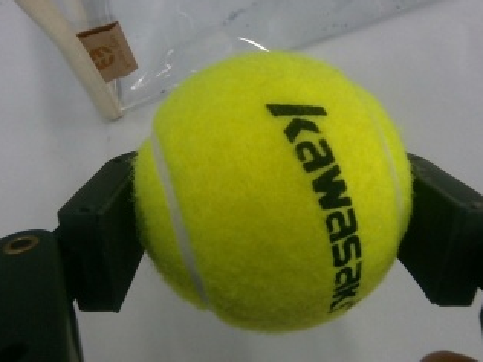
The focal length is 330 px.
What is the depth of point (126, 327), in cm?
16.3
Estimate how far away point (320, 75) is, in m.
0.073
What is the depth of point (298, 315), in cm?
6.8
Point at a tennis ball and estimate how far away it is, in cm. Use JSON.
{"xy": [272, 176], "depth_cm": 6.0}
